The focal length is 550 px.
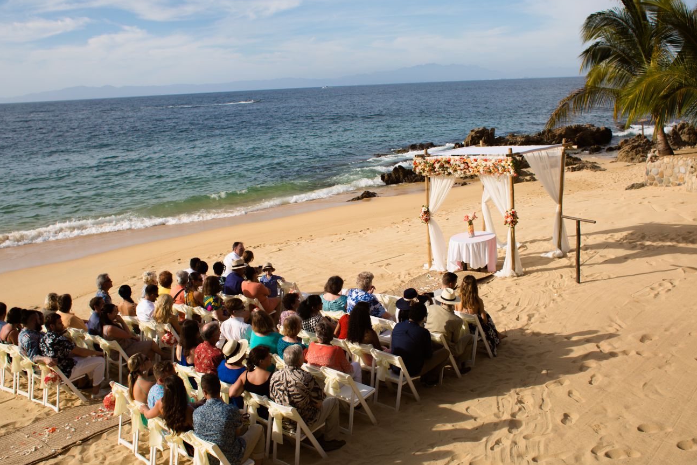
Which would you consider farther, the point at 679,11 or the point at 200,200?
the point at 200,200

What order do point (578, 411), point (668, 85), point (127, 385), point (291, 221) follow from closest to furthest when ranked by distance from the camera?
point (578, 411) < point (127, 385) < point (668, 85) < point (291, 221)

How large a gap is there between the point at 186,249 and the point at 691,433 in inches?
474

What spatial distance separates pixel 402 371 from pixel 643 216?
9322mm

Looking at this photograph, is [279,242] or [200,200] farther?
[200,200]

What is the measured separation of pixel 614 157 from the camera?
29.4 meters

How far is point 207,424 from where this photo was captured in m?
4.25

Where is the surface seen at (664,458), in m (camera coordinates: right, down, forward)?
(2.62, 1.87, 4.46)

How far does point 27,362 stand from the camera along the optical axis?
20.2 ft

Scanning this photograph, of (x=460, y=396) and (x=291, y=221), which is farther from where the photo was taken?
(x=291, y=221)

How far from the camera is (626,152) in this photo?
87.1 feet

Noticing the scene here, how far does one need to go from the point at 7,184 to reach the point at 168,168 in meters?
7.99

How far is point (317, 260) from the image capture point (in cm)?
1202

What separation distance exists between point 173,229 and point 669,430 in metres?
15.8

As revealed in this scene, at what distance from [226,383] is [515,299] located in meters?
5.13

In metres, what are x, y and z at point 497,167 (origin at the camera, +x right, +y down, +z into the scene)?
(2.62, -1.13, 9.64)

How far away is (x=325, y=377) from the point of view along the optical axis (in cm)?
533

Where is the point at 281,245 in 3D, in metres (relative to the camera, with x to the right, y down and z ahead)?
(-1.64, 0.33, 13.70)

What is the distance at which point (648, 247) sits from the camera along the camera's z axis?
404 inches

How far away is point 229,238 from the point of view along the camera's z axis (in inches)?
608

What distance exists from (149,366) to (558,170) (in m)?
8.03

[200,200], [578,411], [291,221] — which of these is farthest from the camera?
[200,200]

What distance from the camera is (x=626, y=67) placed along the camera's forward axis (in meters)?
20.6
